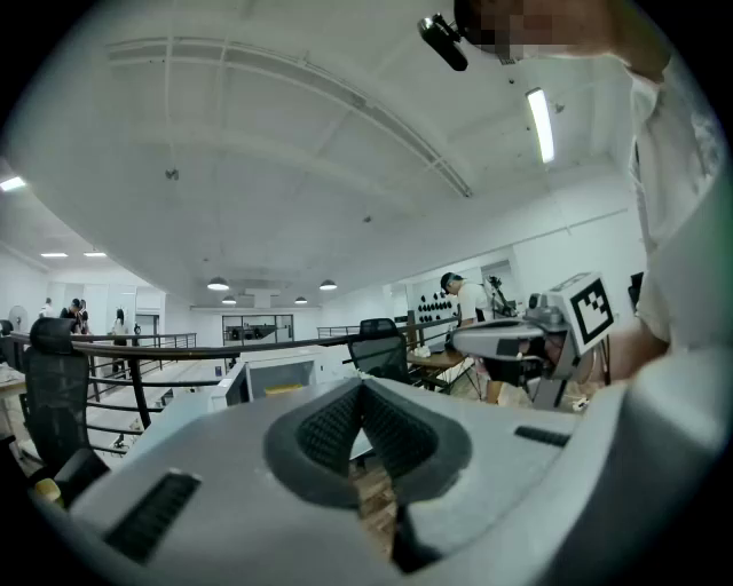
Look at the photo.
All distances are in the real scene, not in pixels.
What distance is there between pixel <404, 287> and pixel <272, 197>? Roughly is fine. Approx. 4.9 metres.
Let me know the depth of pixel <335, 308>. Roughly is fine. Approx. 6.6 metres.
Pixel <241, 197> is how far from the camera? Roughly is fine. Approx. 2.6 metres.
